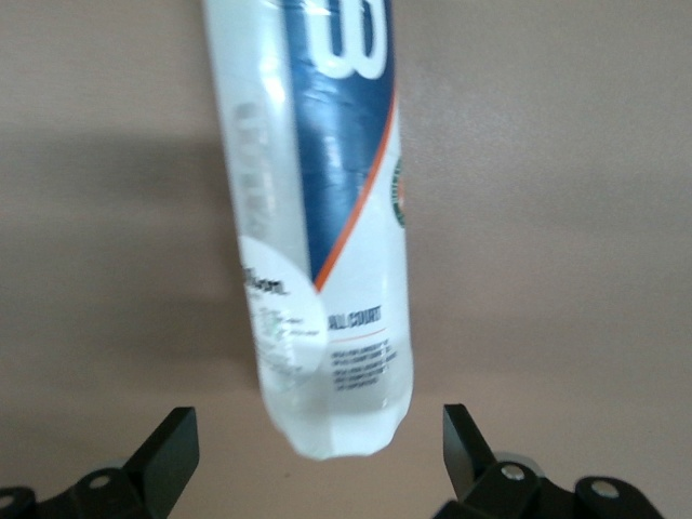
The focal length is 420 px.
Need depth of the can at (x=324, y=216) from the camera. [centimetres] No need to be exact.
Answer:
It's roughly 16 centimetres from the lens.
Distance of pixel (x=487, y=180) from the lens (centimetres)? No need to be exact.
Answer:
23 centimetres.
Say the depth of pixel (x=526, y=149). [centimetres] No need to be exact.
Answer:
Maybe 23 centimetres.
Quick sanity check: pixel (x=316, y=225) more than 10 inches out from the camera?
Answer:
No.
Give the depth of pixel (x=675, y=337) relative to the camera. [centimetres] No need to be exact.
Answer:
Its depth is about 26 centimetres.
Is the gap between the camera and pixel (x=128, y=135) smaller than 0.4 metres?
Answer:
Yes.
